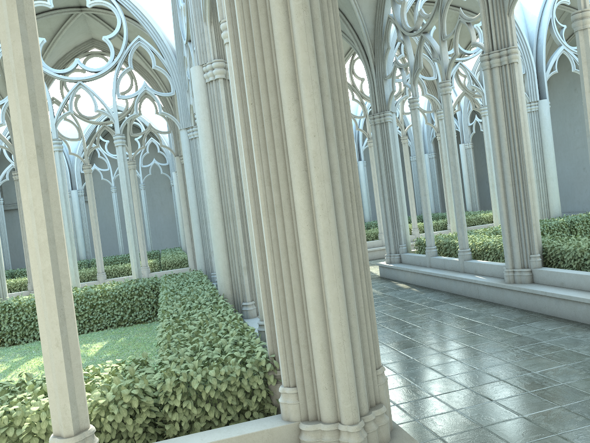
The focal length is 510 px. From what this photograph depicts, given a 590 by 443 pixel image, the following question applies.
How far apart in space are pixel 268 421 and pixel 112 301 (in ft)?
24.7

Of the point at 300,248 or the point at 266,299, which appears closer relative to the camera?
the point at 300,248

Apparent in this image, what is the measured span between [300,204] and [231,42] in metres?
1.39

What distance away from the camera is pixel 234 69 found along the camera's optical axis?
147 inches

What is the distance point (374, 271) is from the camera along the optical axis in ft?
46.8

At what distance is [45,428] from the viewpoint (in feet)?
10.8

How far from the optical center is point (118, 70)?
1111 centimetres

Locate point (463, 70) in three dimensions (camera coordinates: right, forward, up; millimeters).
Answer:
(4377, 13271, 3928)

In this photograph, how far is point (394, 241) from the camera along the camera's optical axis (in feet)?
41.4

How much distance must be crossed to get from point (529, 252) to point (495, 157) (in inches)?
62.9

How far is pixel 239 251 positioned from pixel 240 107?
11.1ft

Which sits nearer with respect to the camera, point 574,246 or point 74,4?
point 574,246

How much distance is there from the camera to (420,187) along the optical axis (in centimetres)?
1116

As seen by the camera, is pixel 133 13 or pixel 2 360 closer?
pixel 2 360

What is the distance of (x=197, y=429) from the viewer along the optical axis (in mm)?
3537

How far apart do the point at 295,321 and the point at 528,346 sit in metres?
4.03

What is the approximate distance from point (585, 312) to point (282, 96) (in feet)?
18.4

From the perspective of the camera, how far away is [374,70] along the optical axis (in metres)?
12.5

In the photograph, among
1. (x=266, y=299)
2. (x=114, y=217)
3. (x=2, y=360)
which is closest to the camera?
(x=266, y=299)

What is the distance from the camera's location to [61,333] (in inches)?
117

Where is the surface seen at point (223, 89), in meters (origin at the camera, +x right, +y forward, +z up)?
(-0.96, 6.82, 1.77)

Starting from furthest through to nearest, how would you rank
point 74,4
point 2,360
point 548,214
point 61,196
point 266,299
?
point 548,214
point 74,4
point 61,196
point 2,360
point 266,299

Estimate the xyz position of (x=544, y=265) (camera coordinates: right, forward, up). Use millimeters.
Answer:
(4068, 8321, -708)
